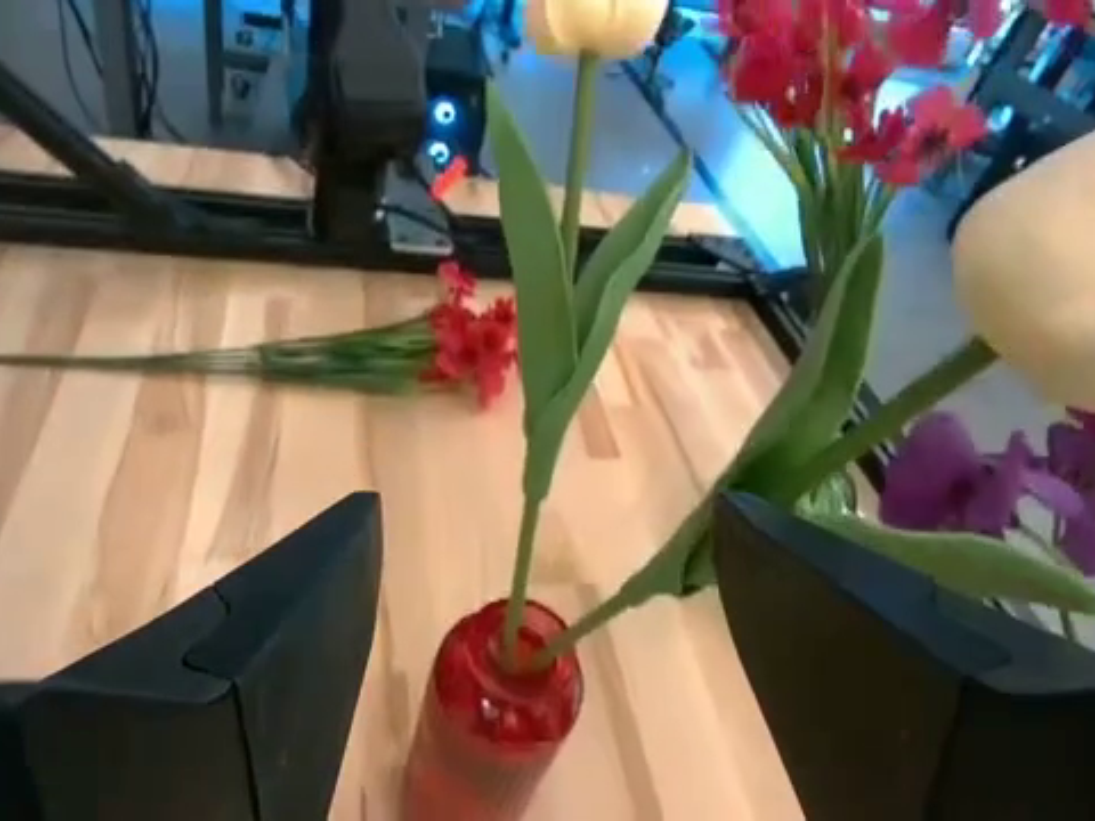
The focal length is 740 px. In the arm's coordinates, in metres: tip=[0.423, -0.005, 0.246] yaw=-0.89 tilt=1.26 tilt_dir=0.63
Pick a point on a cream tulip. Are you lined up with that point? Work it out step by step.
Cream tulip: pixel (1089, 252)
Going straight down, the gripper lands: below the picture
Error right in the picture: about 0.047 m
Error up in the picture: about 0.001 m
Picture right, in the arm's axes = (cos(yaw), sin(yaw)) = (cos(-0.89), sin(-0.89)) = (0.629, -0.777)
Picture up, in the arm's axes = (-sin(yaw), cos(yaw)) = (0.777, 0.629)
Move = error right * picture right + error up * picture up = 0.047 * (0.629, -0.777) + 0.001 * (0.777, 0.629) = (0.030, -0.036) m
New position = tip + move = (0.423, -0.005) + (0.030, -0.036) = (0.453, -0.041) m
Distance to move = sqrt(0.030^2 + (-0.036)^2) = 0.047 m
Lined up (within 0.02 m)? 0.047 >= 0.02, so no
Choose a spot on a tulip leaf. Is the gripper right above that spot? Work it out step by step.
Tulip leaf: pixel (528, 215)
Going straight down, the gripper lands: below the picture
Error right in the picture: about -0.004 m
Error up in the picture: about 0.088 m
Picture right, in the arm's axes = (cos(yaw), sin(yaw)) = (cos(-0.89), sin(-0.89)) = (0.629, -0.777)
Picture up, in the arm's axes = (-sin(yaw), cos(yaw)) = (0.777, 0.629)
Move = error right * picture right + error up * picture up = -0.004 * (0.629, -0.777) + 0.088 * (0.777, 0.629) = (0.066, 0.058) m
New position = tip + move = (0.423, -0.005) + (0.066, 0.058) = (0.489, 0.053) m
Distance to move = sqrt(0.066^2 + 0.058^2) = 0.088 m
Lined up (within 0.02 m)? 0.088 >= 0.02, so no
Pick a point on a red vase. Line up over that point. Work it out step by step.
Red vase: pixel (496, 717)
Going straight down, the gripper lands: below the picture
Error right in the picture: about 0.014 m
Error up in the picture: about 0.046 m
Picture right, in the arm's axes = (cos(yaw), sin(yaw)) = (cos(-0.89), sin(-0.89)) = (0.629, -0.777)
Picture up, in the arm's axes = (-sin(yaw), cos(yaw)) = (0.777, 0.629)
Move = error right * picture right + error up * picture up = 0.014 * (0.629, -0.777) + 0.046 * (0.777, 0.629) = (0.045, 0.018) m
New position = tip + move = (0.423, -0.005) + (0.045, 0.018) = (0.468, 0.013) m
Distance to move = sqrt(0.045^2 + 0.018^2) = 0.048 m
Lined up before the move (within 0.02 m)? 0.048 >= 0.02, so no
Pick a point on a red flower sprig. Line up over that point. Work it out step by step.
Red flower sprig: pixel (477, 338)
Going straight down, the gripper lands: below the picture
Error right in the picture: about 0.010 m
Error up in the picture: about 0.342 m
Picture right, in the arm's axes = (cos(yaw), sin(yaw)) = (cos(-0.89), sin(-0.89)) = (0.629, -0.777)
Picture up, in the arm's axes = (-sin(yaw), cos(yaw)) = (0.777, 0.629)
Move = error right * picture right + error up * picture up = 0.010 * (0.629, -0.777) + 0.342 * (0.777, 0.629) = (0.272, 0.207) m
New position = tip + move = (0.423, -0.005) + (0.272, 0.207) = (0.695, 0.202) m
Distance to move = sqrt(0.272^2 + 0.207^2) = 0.342 m
Lined up before the move (within 0.02 m)? 0.342 >= 0.02, so no
